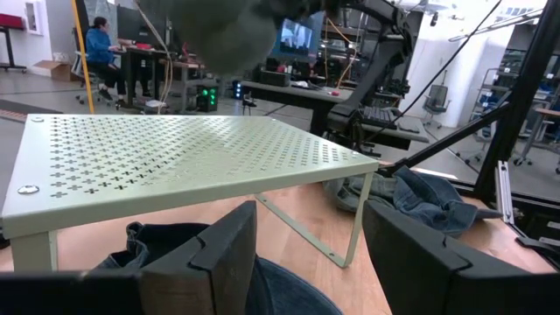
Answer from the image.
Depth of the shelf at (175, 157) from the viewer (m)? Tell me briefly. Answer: It's about 0.256 meters away.
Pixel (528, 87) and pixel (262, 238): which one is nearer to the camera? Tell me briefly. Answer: It's pixel (262, 238).
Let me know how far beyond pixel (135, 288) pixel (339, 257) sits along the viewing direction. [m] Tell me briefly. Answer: 0.362 meters behind.
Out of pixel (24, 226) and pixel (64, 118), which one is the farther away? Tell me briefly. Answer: That would be pixel (64, 118).
